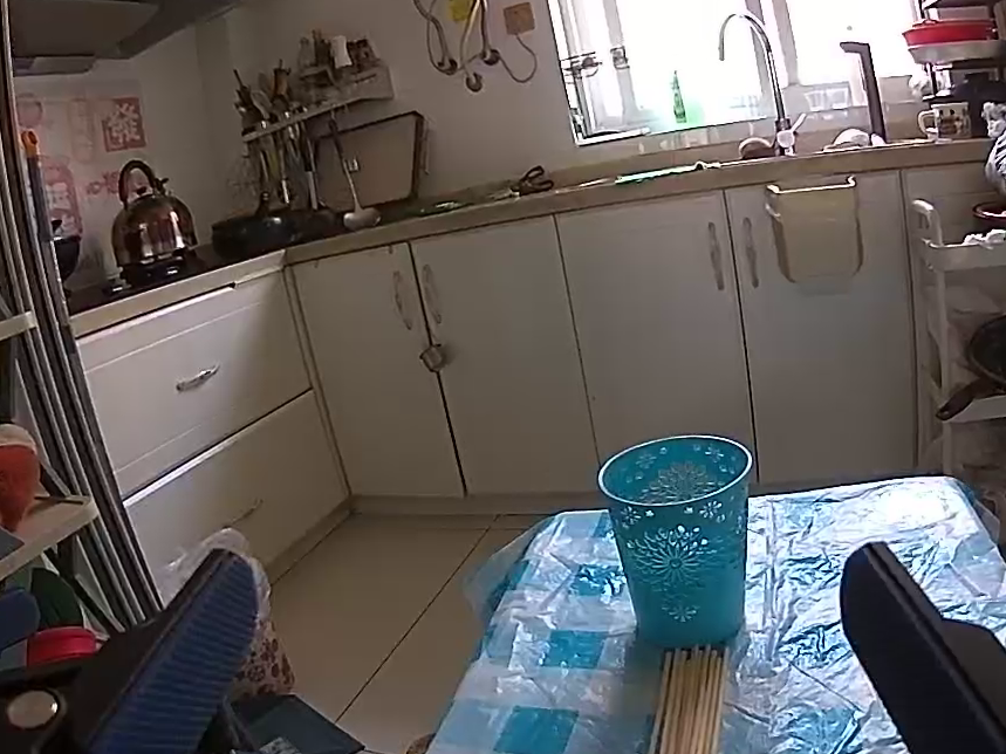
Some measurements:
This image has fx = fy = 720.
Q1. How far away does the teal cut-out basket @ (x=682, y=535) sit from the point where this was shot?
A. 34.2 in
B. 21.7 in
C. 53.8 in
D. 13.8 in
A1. B

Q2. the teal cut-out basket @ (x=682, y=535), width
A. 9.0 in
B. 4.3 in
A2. B

